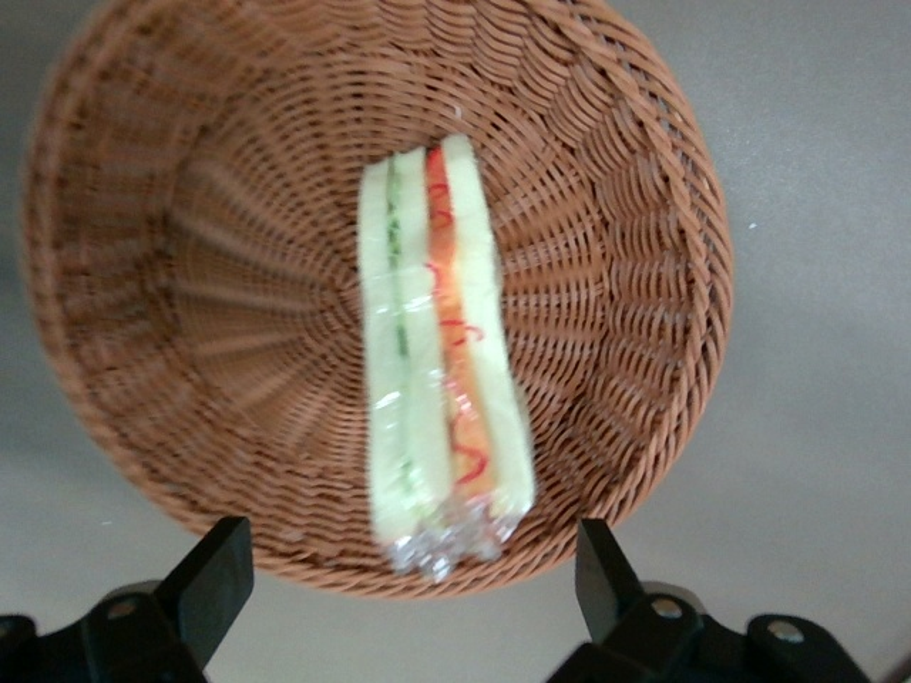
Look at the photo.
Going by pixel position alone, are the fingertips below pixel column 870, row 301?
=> yes
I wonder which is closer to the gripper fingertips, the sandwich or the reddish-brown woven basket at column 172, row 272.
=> the sandwich
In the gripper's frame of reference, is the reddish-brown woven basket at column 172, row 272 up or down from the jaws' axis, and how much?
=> 7.1 cm up
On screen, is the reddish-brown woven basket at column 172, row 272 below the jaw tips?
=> no
